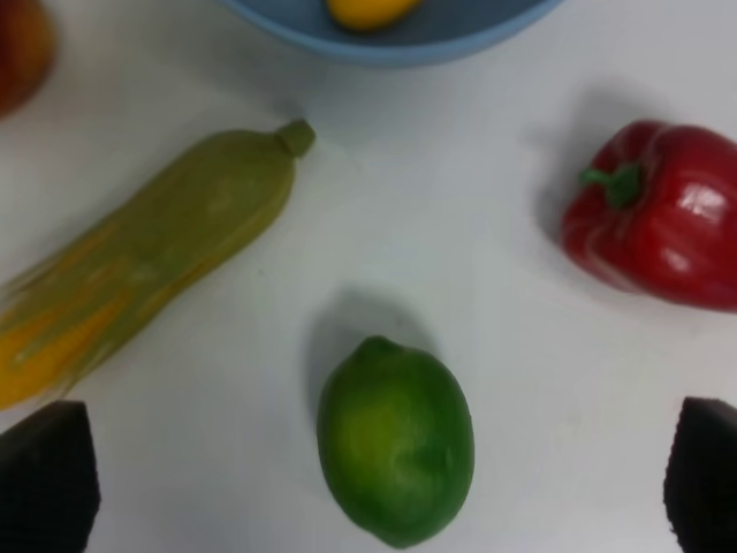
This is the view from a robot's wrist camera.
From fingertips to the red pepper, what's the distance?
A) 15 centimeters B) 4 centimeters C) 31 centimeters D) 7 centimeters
A)

